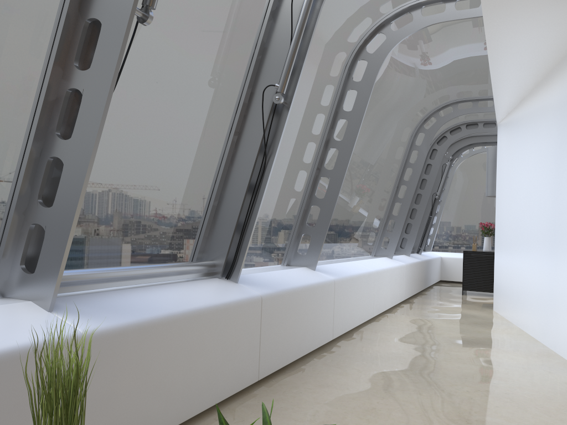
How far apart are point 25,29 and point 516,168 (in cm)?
616

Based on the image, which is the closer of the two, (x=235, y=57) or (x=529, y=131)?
(x=235, y=57)

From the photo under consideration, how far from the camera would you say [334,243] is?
613cm

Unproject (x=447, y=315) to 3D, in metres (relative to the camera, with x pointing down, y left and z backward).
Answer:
(1.44, -2.31, -6.90)

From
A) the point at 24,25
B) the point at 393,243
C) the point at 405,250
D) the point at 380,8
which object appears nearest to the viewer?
the point at 24,25

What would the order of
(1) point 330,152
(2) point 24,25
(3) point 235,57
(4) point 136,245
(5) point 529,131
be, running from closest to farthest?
(2) point 24,25 < (4) point 136,245 < (3) point 235,57 < (1) point 330,152 < (5) point 529,131

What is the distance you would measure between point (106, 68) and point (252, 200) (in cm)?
160

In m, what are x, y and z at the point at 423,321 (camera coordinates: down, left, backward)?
(1.40, -1.79, -6.27)

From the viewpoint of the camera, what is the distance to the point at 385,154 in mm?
6873

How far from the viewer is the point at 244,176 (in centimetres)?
335

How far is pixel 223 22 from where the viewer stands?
2.95 m

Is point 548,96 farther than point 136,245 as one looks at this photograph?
Yes

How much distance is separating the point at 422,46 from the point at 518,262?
2982 mm

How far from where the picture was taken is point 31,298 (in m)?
2.08

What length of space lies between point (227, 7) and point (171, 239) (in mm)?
1468

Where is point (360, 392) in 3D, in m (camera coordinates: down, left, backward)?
(1.23, -0.53, -3.35)

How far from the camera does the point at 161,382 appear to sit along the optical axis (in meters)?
2.39

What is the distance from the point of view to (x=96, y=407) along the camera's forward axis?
2.02 m

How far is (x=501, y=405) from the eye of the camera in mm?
3199

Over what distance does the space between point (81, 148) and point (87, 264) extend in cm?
82

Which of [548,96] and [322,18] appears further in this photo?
[548,96]

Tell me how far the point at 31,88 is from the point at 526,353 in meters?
4.72

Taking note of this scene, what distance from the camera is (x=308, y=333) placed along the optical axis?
4136 millimetres
